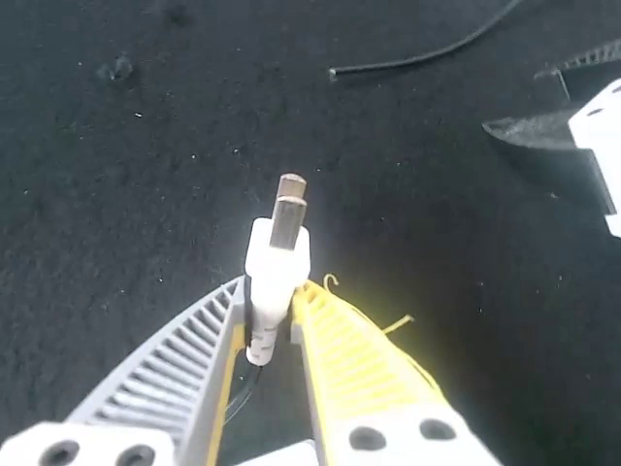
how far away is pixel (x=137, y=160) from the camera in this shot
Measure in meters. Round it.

0.25

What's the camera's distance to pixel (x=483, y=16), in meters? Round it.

0.26

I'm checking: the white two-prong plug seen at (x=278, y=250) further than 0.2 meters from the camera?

No.

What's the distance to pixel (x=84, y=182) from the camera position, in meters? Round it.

0.25

